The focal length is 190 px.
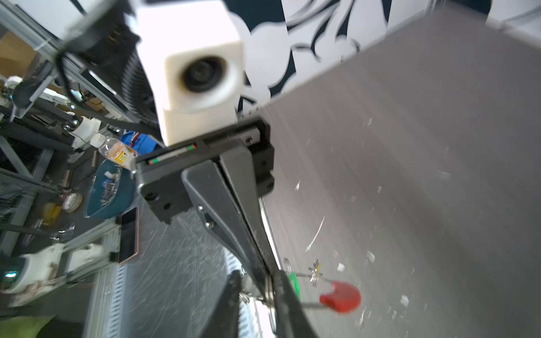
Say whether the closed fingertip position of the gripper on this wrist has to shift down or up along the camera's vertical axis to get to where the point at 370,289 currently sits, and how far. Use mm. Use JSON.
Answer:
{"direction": "down", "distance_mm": 153}

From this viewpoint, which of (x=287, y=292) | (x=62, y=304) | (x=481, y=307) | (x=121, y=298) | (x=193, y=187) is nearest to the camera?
(x=287, y=292)

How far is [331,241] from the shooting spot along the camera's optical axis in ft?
1.328

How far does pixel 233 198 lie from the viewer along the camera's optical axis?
0.112 meters

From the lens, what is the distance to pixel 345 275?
37.0 centimetres

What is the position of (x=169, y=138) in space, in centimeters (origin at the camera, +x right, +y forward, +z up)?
(-5.9, 12.6, 2.0)

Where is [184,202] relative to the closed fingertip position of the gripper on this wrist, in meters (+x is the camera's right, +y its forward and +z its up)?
(-0.053, 0.044, 0.029)

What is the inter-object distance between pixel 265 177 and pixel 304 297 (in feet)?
1.060

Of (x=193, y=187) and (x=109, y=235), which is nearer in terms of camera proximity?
(x=193, y=187)

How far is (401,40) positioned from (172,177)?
2.506ft

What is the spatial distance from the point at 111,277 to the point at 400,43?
1.095 m

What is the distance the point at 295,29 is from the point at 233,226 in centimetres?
65.7

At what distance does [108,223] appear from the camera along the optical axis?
0.663m

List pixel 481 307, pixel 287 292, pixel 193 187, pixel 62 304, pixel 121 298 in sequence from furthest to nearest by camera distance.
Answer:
pixel 62 304
pixel 121 298
pixel 481 307
pixel 193 187
pixel 287 292

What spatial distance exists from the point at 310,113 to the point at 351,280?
0.423 metres

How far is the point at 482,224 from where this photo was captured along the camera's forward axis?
1.085ft

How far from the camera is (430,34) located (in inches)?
21.42

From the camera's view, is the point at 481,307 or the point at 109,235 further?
the point at 109,235

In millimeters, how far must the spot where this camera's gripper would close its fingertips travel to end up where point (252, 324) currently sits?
380

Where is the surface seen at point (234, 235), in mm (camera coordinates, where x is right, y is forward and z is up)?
(-13, 102, -32)

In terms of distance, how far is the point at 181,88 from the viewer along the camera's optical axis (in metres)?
0.075

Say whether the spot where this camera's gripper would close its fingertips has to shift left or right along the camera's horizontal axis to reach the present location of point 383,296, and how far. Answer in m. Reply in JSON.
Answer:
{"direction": "right", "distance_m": 0.225}

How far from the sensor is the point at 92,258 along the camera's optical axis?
628mm

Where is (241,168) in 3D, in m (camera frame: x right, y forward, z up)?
(-0.011, 0.120, 0.002)

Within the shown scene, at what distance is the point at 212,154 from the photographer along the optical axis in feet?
0.406

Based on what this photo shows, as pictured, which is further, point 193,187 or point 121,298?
point 121,298

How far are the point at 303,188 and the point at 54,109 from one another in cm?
119.9
